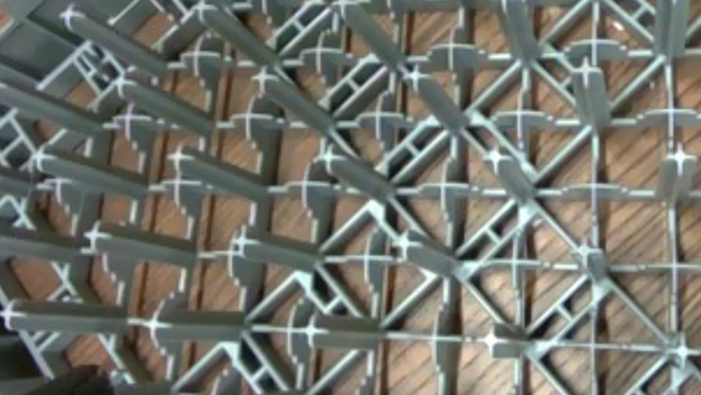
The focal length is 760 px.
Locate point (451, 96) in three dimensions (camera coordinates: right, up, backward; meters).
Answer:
(0.056, 0.055, -0.407)

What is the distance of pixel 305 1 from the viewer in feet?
1.468

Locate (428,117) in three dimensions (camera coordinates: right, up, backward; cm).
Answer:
(4.3, 4.4, -40.9)

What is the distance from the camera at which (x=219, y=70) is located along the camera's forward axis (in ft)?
1.496

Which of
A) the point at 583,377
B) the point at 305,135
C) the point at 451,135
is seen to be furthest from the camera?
the point at 305,135

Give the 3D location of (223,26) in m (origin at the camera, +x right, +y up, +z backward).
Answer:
(-0.068, 0.095, -0.427)

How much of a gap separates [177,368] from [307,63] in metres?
0.180

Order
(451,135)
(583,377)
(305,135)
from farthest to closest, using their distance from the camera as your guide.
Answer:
(305,135) → (451,135) → (583,377)

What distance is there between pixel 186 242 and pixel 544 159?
19.8 centimetres

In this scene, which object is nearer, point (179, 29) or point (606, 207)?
point (606, 207)

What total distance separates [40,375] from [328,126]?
0.207m

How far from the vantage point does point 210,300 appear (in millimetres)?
433

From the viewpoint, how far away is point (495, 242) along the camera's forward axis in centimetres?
38.4

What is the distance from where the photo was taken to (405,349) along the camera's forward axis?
393 millimetres

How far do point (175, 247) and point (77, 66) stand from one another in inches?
5.58

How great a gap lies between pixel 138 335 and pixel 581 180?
0.256 m

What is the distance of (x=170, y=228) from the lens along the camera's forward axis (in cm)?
44.9

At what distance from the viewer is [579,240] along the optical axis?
37.1 cm

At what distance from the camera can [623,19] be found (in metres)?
0.376

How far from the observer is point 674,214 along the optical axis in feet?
1.162

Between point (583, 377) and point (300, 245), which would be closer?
point (583, 377)

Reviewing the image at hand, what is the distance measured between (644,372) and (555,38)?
17.6 cm

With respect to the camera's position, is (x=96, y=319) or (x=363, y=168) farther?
(x=96, y=319)
